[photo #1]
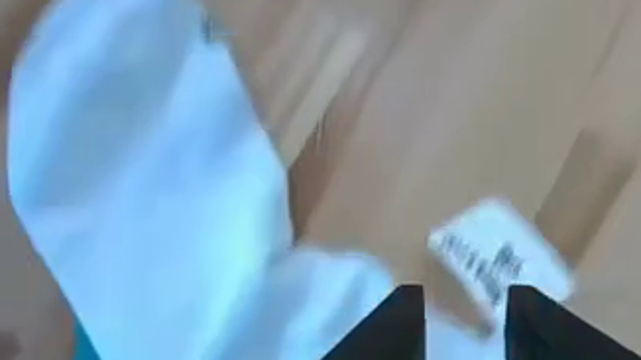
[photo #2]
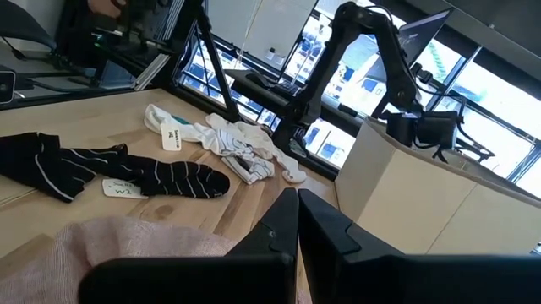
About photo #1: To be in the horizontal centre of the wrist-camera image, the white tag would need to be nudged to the left.
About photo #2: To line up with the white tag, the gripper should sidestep left.
